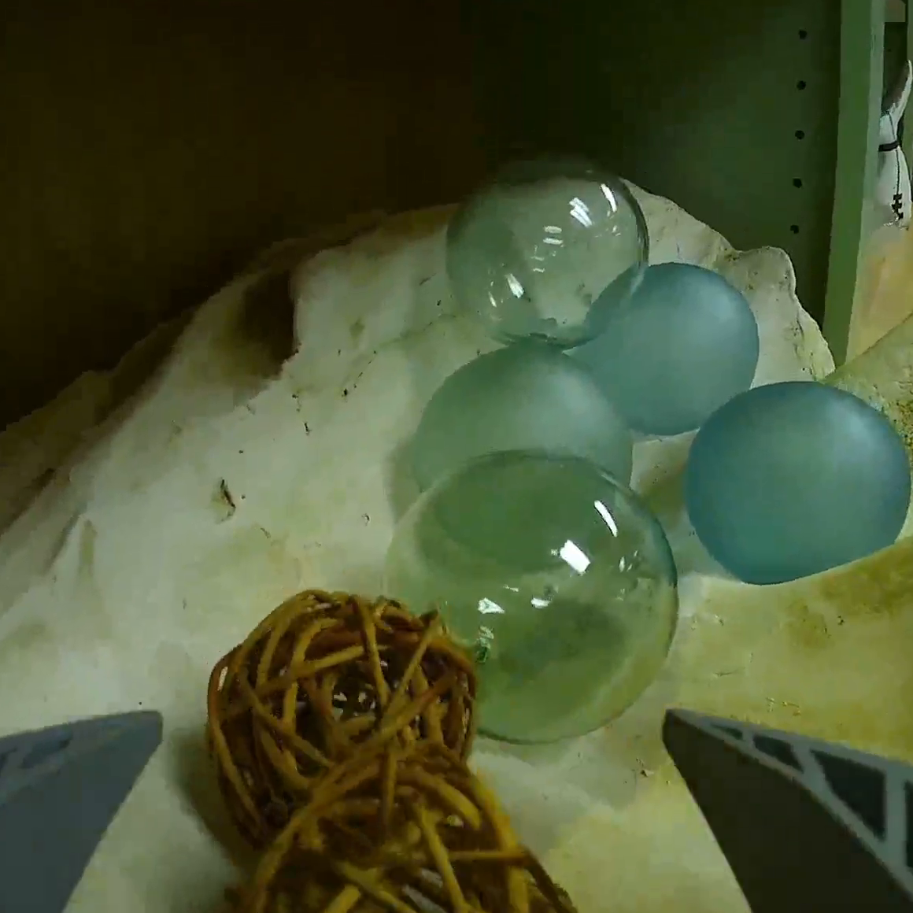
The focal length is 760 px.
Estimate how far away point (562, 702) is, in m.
0.26
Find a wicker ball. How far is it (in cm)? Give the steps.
Location: (335, 673)
Opposite edges: (210, 751), (455, 643)
Size in pixels = sqrt((455 - 210)**2 + (751 - 643)**2) = 268 px
Physical size ~ 7.0 cm
Distance from the camera = focal length * physical size / size in pixels = 760 * 7.0 / 268 = 19.9 cm
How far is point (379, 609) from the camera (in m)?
0.21
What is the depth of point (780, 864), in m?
0.08
